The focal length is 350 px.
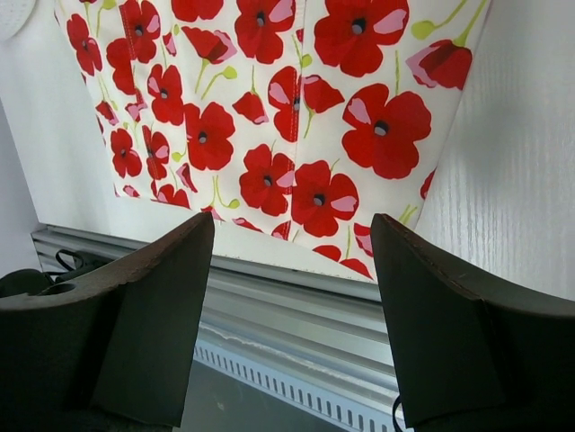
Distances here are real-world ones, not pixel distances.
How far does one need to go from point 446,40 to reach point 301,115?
0.11 metres

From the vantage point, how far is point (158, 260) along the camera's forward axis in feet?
0.30

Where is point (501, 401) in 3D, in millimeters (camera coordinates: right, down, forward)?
(40, 34, 61)

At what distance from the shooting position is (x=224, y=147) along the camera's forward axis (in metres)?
0.33

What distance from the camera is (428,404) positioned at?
0.09 meters

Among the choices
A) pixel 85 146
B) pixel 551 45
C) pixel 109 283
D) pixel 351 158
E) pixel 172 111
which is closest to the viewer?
pixel 109 283

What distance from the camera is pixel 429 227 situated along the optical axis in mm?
245

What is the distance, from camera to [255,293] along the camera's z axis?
363mm

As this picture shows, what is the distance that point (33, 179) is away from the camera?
66.3cm

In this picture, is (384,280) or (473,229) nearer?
(384,280)

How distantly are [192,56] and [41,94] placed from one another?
1.181 feet

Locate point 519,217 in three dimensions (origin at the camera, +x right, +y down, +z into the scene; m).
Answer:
(0.149, 0.003, 0.212)

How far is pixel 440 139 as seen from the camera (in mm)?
225

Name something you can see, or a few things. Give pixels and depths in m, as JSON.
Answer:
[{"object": "poppy cloth", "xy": [269, 135], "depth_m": 0.298}, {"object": "metal track", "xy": [296, 333], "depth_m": 0.343}]

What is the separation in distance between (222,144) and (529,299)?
0.29 meters

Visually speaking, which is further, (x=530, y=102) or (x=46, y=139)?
(x=46, y=139)

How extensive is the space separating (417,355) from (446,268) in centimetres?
2.7

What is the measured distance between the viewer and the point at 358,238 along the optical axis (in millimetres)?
273
